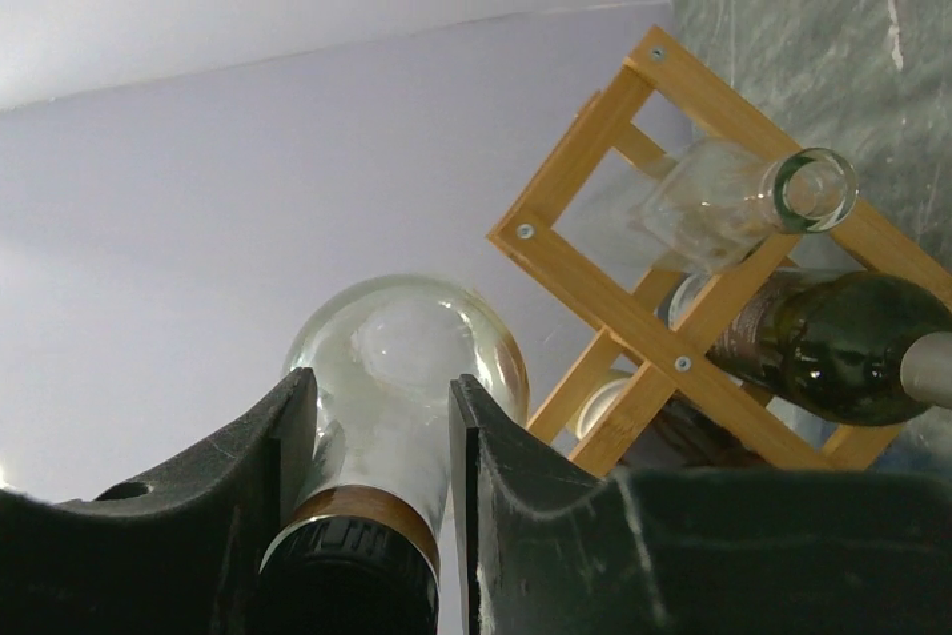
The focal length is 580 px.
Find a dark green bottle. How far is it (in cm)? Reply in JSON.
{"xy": [843, 340], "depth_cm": 25.0}
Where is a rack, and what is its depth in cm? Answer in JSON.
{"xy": [662, 69], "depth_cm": 27.4}
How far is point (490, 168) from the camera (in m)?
0.662
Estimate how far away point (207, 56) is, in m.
0.666
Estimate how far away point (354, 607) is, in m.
0.080
